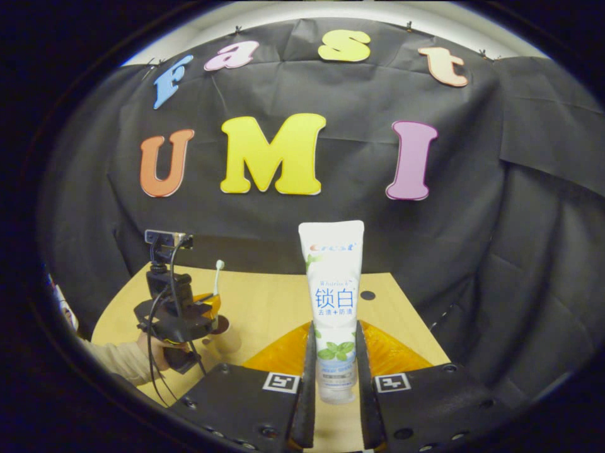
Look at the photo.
**Question:** Between the toothpaste seen at <332, 302> and the point at <435, 151>, which is at greater depth?
**Answer:** point at <435, 151>

**Question:** Identify whichever of the point at <190, 151> and the point at <295, 336> lies farther from the camera.
**Answer:** point at <190, 151>

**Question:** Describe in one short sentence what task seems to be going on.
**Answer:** A gripper is holding a tube of toothpaste while a second gripper holds a toothbrush, perhaps to put toothpaste on it.

**Question:** The point at <404, 377> and the point at <481, 162>: which one is nearer to the camera?
**Answer:** point at <404, 377>

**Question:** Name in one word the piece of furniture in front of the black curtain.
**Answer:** Table

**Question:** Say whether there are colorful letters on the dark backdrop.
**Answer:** Yes, there are.

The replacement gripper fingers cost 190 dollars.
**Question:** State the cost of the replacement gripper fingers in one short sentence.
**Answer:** The replacement gripper fingers cost 190 dollars.

